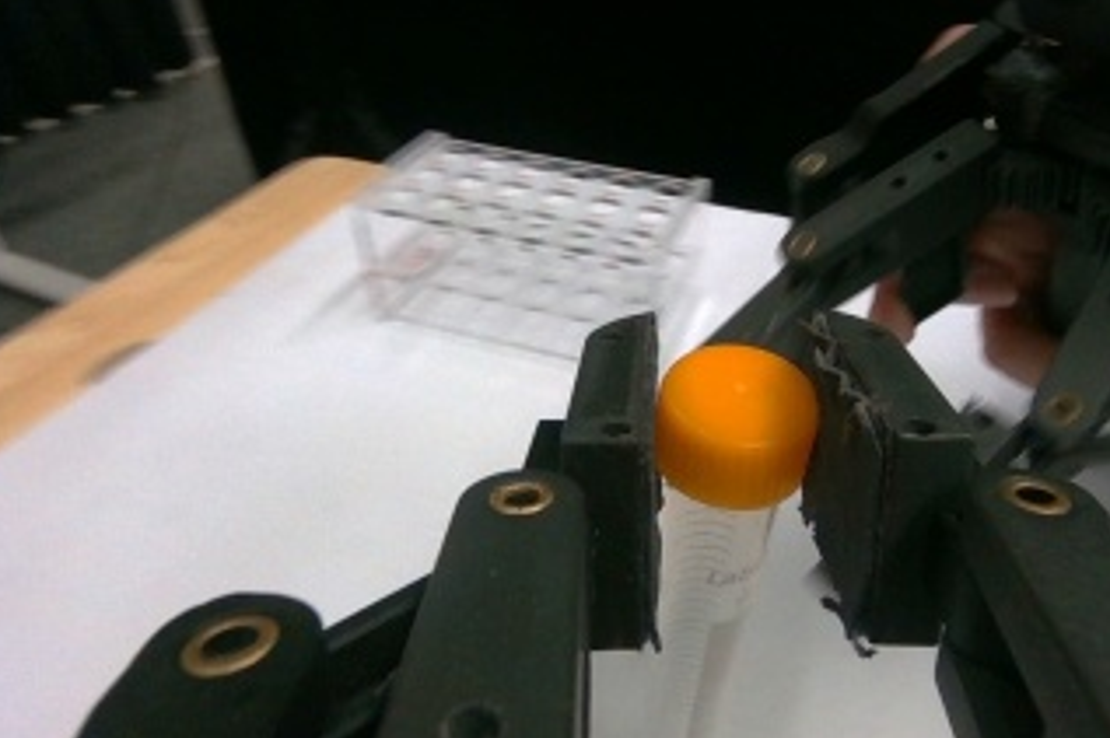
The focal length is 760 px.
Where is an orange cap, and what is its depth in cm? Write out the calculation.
Location: (737, 403)
Endpoints: (735, 348), (735, 508)
Size in pixels = 508 - 348 = 160 px
True size ≈ 2.0 cm
Depth = focal length * true size / size in pixels = 760 * 2.0 / 160 = 9.5 cm
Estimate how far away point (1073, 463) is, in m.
0.13
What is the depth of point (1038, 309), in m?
0.19
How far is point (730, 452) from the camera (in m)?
0.09
